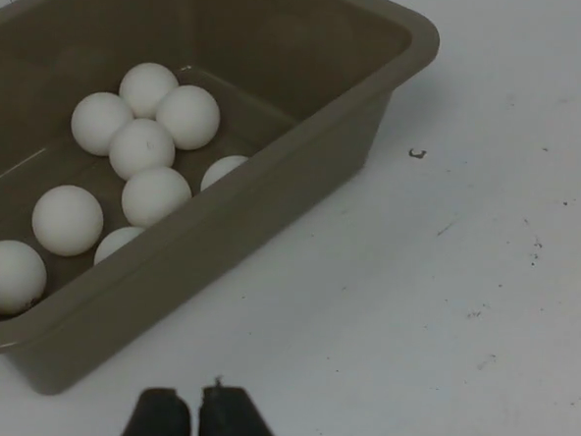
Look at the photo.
Work out how far the point at column 364, row 288 is from the camera's viewpoint. Tell me briefly. -> That's 0.496 meters.
Compute the depth of the point at column 417, row 190 in camera coordinates. Tell me briefly. -> It's about 0.558 meters away.
What depth does the camera see the point at column 164, row 90 at? Tell me briefly. -> Close to 0.565 meters.
How far apart are the point at column 164, row 90 and the point at column 364, row 288 in real space, point to point? Tell me briefly. -> Roughly 0.184 meters.
From the camera, how far is the point at column 60, row 280? Tell me briefly. -> It's about 0.492 meters away.
Could you estimate how far the point at column 50, row 253 is from the camera? Tell me briefly. -> 0.509 meters from the camera.
